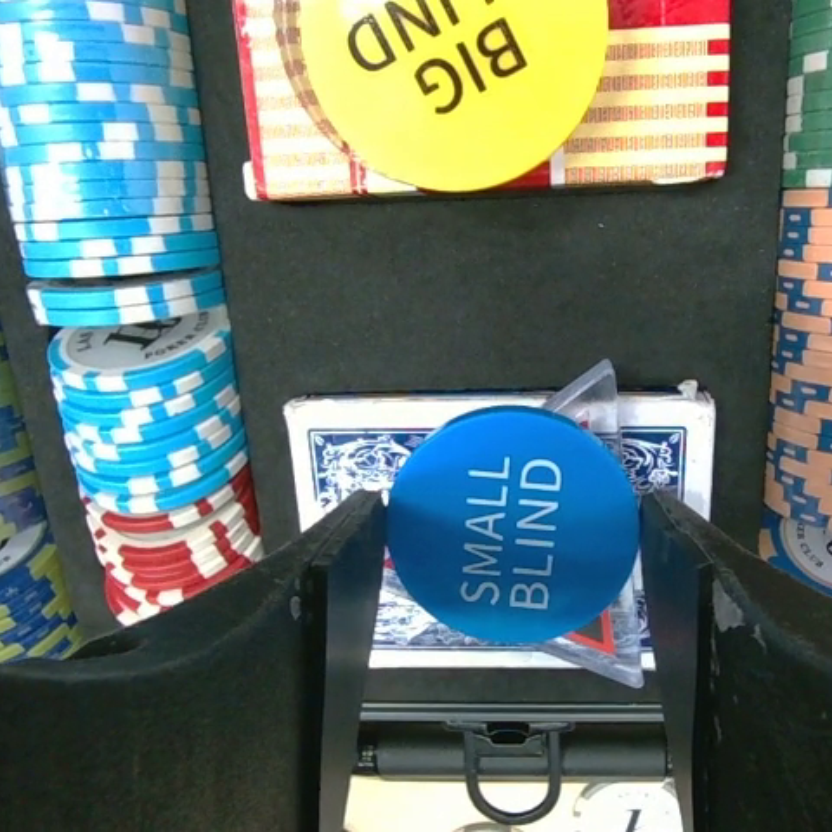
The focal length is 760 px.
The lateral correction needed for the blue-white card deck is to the left.
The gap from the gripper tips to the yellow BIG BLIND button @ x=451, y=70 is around 0.079 m.
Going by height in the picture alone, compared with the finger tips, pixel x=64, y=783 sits lower.
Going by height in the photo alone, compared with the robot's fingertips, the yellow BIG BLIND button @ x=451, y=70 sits higher.
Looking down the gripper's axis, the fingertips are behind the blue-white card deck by 0.014 m.
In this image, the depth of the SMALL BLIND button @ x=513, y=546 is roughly 0.147 m.
